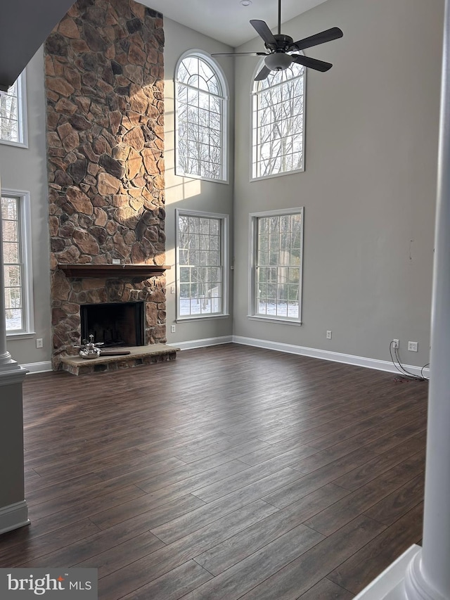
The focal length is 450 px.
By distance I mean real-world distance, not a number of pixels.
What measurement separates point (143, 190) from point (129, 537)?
5.33 m

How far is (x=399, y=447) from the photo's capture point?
3.42 metres

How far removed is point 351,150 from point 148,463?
16.4 feet

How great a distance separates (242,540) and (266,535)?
13 cm

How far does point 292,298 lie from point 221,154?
9.44 feet

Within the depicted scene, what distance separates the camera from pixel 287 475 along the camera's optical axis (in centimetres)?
297

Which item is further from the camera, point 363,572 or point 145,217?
point 145,217

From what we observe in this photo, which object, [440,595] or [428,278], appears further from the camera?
[428,278]

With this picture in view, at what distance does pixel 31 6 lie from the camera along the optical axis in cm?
221

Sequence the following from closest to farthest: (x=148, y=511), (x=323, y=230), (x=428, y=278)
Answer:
(x=148, y=511)
(x=428, y=278)
(x=323, y=230)

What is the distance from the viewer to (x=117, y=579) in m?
1.96

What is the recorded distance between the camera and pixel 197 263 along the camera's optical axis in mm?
7625

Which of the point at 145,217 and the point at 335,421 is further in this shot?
the point at 145,217

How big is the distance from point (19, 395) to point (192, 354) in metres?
4.71

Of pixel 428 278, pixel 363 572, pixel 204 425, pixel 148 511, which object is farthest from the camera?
pixel 428 278

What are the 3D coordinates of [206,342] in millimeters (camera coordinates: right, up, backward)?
(-324, -734, -7762)

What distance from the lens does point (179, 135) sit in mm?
7262

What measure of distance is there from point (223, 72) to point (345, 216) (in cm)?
354

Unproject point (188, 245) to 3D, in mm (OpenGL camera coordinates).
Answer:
(-620, 909, -7484)

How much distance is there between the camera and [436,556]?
49.9 inches

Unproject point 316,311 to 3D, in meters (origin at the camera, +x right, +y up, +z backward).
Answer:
(1.38, -0.17, -6.73)

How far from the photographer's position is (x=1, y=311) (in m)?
2.38

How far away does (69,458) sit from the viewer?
3.21 meters
